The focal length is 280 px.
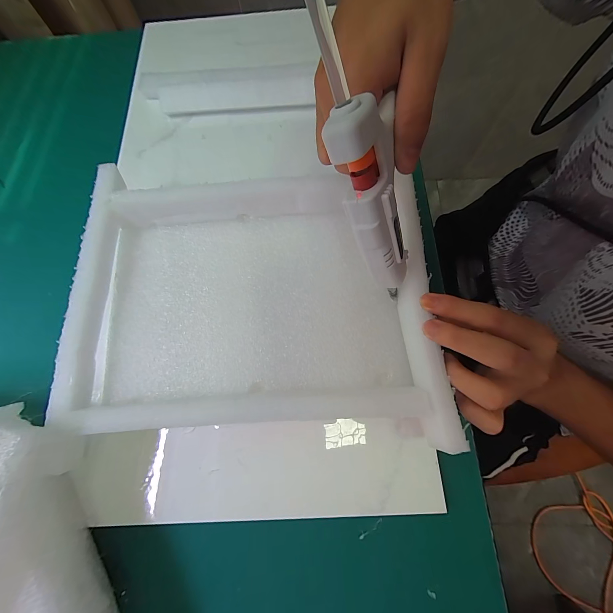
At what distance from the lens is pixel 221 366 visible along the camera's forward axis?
215 millimetres

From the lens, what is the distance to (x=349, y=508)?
0.658 ft

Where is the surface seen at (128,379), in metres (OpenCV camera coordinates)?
(-0.136, 0.056, 0.212)

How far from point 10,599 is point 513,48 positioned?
4.074 ft

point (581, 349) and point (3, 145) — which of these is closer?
point (581, 349)

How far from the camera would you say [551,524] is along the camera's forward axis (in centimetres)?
82.0

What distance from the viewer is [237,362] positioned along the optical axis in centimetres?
21.5

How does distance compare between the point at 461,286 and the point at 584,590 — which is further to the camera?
the point at 584,590

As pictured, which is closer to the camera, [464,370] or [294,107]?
[464,370]

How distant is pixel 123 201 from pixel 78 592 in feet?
0.886

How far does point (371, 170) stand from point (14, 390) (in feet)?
1.122

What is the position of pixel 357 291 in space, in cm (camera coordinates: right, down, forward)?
(4.2, -1.2, 22.7)

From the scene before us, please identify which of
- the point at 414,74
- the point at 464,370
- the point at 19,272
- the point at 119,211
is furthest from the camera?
the point at 19,272

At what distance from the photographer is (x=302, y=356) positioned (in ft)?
0.700

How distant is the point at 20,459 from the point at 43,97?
1.676ft

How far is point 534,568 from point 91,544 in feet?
3.756

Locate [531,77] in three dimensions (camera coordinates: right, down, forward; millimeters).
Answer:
(678, -691, 834)

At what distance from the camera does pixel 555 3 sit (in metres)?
0.237

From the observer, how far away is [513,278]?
0.348 meters

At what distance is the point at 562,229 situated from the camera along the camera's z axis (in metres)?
0.282

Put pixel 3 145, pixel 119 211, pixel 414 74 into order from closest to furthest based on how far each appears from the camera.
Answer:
pixel 414 74
pixel 119 211
pixel 3 145

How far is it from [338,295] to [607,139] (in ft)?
0.745

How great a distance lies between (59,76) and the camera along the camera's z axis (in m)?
0.414
